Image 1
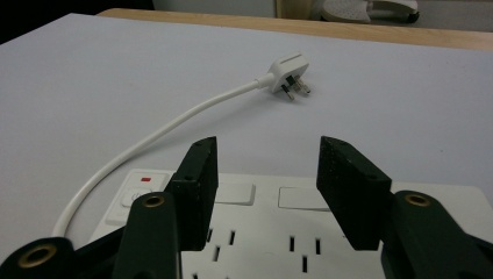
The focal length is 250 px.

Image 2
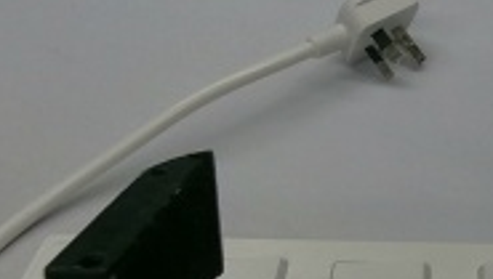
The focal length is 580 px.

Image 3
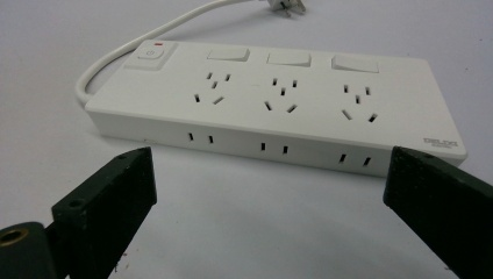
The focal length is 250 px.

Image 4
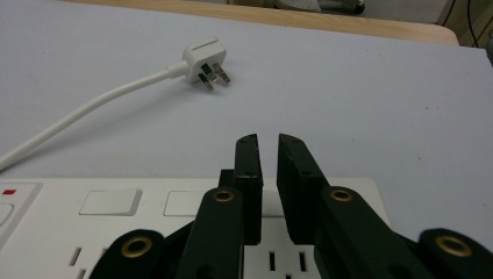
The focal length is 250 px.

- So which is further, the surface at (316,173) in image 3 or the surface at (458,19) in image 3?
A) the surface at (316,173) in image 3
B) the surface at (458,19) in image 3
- B)
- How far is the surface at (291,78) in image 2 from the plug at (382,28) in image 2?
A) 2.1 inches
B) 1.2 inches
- A)
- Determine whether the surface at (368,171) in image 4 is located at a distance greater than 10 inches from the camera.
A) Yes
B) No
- B)
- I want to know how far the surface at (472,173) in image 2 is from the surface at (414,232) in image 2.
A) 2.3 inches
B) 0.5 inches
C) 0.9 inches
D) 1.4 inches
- D)
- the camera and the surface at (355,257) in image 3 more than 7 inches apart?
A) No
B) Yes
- A)
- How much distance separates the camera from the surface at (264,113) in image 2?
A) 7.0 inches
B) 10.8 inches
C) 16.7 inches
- B)
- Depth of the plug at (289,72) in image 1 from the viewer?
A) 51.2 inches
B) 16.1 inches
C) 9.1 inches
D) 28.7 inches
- C)
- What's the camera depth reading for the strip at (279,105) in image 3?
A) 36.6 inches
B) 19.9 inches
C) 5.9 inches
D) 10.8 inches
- C)
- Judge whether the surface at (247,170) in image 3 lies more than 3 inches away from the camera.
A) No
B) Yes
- B)
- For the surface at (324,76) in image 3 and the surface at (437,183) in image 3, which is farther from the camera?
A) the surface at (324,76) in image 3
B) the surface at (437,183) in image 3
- A)
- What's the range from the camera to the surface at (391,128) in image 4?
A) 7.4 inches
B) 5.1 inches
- A)
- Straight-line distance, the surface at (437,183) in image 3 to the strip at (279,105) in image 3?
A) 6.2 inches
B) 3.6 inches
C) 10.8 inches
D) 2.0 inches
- B)
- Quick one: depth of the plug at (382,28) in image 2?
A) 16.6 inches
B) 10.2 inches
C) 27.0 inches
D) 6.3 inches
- B)
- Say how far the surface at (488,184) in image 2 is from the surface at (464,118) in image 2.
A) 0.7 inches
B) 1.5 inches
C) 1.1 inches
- B)
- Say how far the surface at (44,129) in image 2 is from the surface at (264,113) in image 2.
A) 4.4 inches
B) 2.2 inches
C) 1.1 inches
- A)
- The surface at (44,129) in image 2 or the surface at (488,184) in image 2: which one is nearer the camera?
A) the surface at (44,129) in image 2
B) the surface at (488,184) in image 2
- B)
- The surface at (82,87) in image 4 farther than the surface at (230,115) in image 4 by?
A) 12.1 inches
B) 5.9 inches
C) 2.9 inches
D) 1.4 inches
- D)
